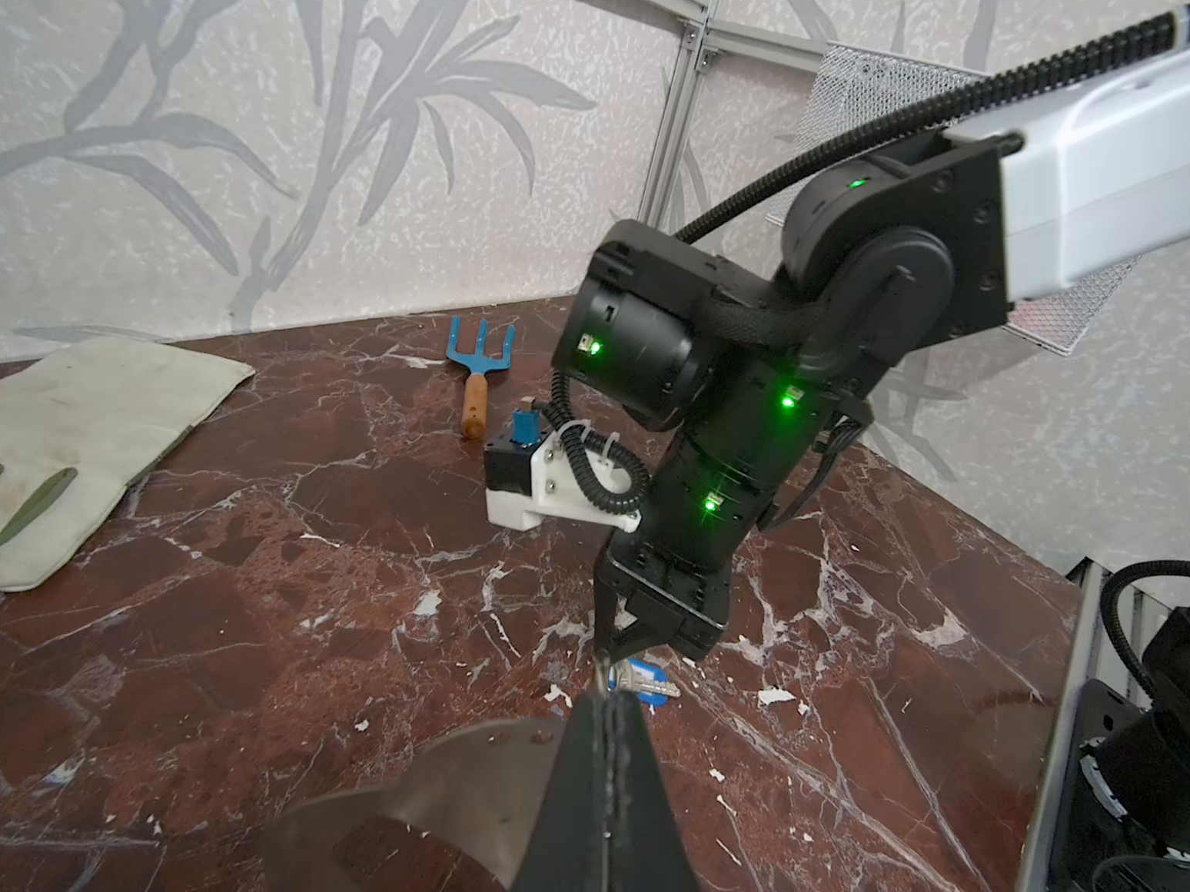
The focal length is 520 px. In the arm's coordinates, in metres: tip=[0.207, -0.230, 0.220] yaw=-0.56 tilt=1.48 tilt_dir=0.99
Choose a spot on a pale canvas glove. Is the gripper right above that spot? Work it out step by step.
Pale canvas glove: pixel (2, 467)
Where the gripper would land: below the picture
Error right in the picture ≈ -0.345 m
Error up in the picture ≈ 0.208 m
Picture right, in the arm's axes = (cos(yaw), sin(yaw)) = (cos(-0.56), sin(-0.56)) = (0.847, -0.531)
Picture up, in the arm's axes = (-sin(yaw), cos(yaw)) = (0.531, 0.847)
Move = error right × picture right + error up × picture up = -0.345 × (0.847, -0.531) + 0.208 × (0.531, 0.847) = (-0.182, 0.359) m
Goal = tip + move = (0.207, -0.230) + (-0.182, 0.359) = (0.025, 0.129) m
Distance to move = √((-0.182)² + 0.359²) = 0.402 m
Lined up (within 0.02 m)? 0.402 ≥ 0.02, so no
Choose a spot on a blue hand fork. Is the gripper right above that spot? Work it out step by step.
Blue hand fork: pixel (473, 406)
Where the gripper would land: below the picture
Error right in the picture ≈ -0.086 m
Error up in the picture ≈ 0.374 m
Picture right, in the arm's axes = (cos(yaw), sin(yaw)) = (cos(-0.56), sin(-0.56)) = (0.847, -0.531)
Picture up, in the arm's axes = (-sin(yaw), cos(yaw)) = (0.531, 0.847)
Move = error right × picture right + error up × picture up = -0.086 × (0.847, -0.531) + 0.374 × (0.531, 0.847) = (0.126, 0.362) m
Goal = tip + move = (0.207, -0.230) + (0.126, 0.362) = (0.333, 0.132) m
Distance to move = √(0.126² + 0.362²) = 0.383 m
Lined up (within 0.02 m)? 0.383 ≥ 0.02, so no
